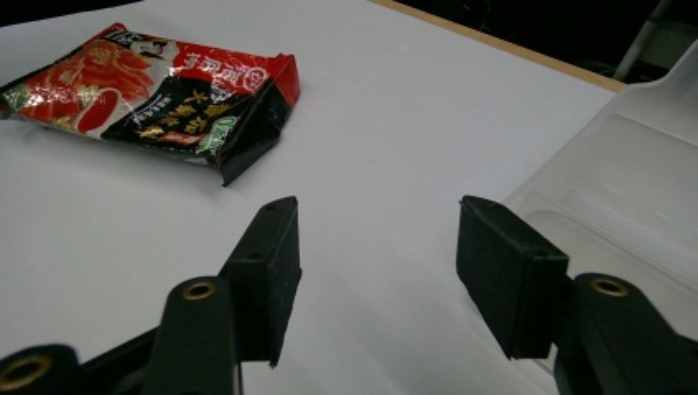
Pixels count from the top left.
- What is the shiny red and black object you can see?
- It is a sealed food packet with East Asian writing on it.
- Is the packet near (155,84) less than 400 mm out from the lens?
- Yes.
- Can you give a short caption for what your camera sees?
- An open black gripper over a white tabletop, with a colourful packaged item on one side and a clear plastic container on the other.
- What depth would a depth sensor at the camera report for the spot at (395,162)? Answer in a sentence.
- The picture puts the spot at (395,162) at a depth of 272 mm.
- what is distance between the packet near (155,84) and the spot at (204,162)
Answer in a sentence.
- Measured point to point, the packet near (155,84) and the spot at (204,162) are 113 mm apart.
- How far does the spot at (50,328) lie from the point of view of this shot? Answer in a sentence.
- In camera coordinates, the spot at (50,328) has a depth of 178 mm.
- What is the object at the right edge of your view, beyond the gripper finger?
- A translucent plastic container
